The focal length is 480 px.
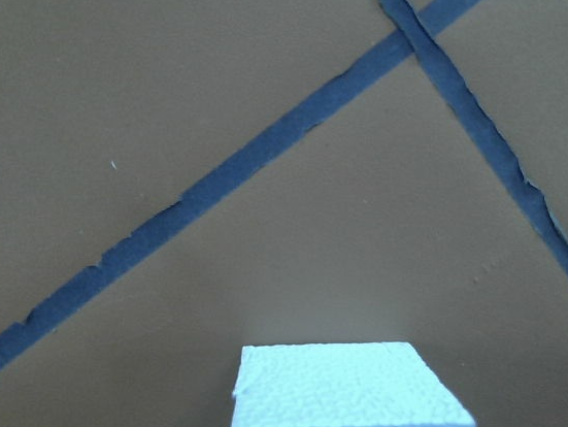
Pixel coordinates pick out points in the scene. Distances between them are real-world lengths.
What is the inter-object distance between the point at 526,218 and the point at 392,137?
0.184 feet

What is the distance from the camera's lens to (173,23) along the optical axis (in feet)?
0.53

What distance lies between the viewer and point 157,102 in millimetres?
162

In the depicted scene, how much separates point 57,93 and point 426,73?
0.12m

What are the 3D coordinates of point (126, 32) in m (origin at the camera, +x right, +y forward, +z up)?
(-0.051, 0.160, 0.059)

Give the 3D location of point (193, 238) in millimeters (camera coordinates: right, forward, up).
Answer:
(-31, 165, -9)

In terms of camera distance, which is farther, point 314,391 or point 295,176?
point 295,176

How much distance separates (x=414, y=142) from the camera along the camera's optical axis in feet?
0.54

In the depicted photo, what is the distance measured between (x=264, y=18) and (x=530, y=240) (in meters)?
0.12

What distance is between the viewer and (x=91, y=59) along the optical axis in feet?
0.53

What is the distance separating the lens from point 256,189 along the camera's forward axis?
0.540 ft

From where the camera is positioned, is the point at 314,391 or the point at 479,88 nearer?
the point at 314,391

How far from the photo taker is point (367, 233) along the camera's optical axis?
16.6 cm

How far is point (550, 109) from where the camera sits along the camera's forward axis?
0.17 metres

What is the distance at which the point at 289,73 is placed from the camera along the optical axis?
162mm

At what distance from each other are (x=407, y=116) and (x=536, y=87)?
0.05 m

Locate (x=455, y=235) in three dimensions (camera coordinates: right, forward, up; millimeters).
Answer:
(60, 167, -8)

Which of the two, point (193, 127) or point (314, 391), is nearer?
point (314, 391)

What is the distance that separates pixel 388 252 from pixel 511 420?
0.260 ft

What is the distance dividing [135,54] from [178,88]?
0.02m

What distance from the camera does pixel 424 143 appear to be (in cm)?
16.5
